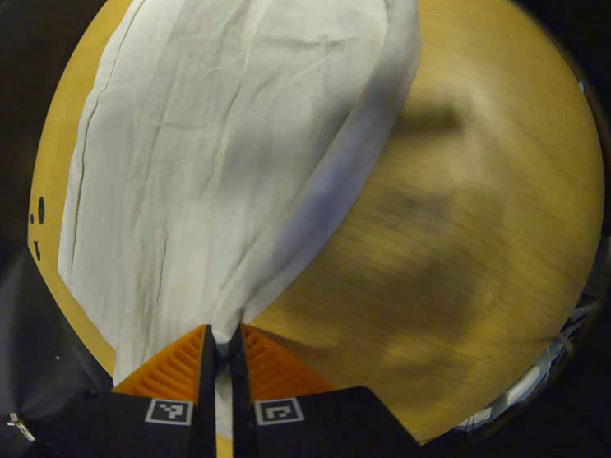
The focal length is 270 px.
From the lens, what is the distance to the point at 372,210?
110 millimetres

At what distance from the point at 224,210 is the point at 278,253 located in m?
0.04

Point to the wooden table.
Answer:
(477, 204)

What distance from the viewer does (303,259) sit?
0.12m

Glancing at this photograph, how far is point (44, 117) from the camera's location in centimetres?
31.2

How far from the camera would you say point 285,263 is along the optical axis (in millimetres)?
122

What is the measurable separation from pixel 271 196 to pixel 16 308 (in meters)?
0.70

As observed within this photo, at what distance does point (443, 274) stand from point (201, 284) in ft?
0.42

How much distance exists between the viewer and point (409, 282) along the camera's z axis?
0.10m

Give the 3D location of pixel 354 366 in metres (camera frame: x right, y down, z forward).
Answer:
(0.030, 0.075, 0.113)

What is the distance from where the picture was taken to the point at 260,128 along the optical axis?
0.12m

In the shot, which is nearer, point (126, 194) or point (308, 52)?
point (308, 52)

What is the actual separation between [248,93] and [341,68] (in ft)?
0.17

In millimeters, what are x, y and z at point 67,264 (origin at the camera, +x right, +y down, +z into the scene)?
(-302, 61, 236)

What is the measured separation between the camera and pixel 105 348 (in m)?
0.22

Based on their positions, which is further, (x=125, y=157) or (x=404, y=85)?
(x=125, y=157)

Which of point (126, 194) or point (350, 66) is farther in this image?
point (126, 194)

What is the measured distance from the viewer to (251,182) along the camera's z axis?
0.410 ft
